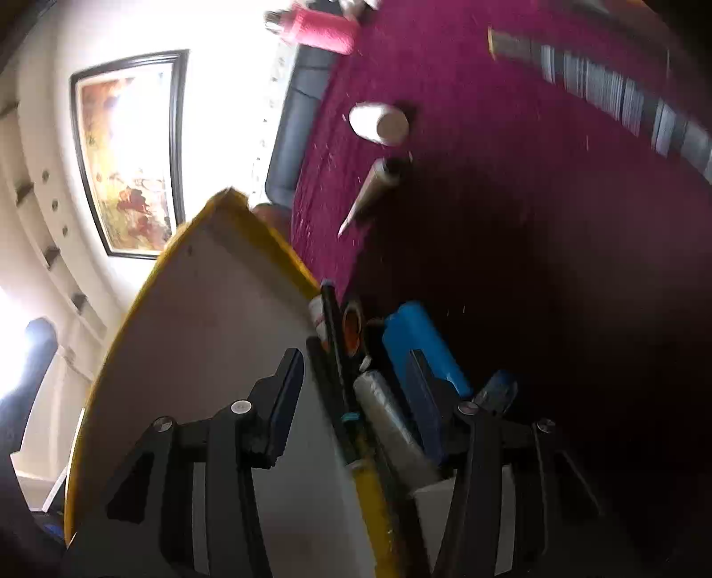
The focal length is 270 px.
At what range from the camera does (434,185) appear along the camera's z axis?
15.7 centimetres

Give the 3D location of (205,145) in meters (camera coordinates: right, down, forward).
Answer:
(-0.979, -0.958, 1.444)

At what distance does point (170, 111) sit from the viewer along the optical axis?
3.814ft

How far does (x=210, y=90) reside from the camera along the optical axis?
1157mm

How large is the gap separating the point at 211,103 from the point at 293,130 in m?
0.61

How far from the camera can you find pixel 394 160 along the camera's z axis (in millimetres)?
187

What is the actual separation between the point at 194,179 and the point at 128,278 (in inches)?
57.90

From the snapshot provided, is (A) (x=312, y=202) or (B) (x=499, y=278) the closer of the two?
(B) (x=499, y=278)

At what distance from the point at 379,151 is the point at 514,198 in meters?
0.17

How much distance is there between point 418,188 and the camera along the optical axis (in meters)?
0.17

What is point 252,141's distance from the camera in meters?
1.50

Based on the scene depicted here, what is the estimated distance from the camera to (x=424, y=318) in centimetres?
13.7

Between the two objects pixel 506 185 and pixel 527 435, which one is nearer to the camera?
pixel 527 435

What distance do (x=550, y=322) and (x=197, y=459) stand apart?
0.13m

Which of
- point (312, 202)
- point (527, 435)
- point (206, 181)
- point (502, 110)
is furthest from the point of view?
point (206, 181)

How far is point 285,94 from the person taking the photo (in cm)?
121.7

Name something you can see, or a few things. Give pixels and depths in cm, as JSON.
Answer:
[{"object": "white bottle", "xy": [378, 122], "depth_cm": 18.2}, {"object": "grey pen", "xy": [370, 191], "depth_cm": 21.5}]

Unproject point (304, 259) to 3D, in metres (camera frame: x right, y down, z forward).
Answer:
(-0.098, -0.061, 0.548)
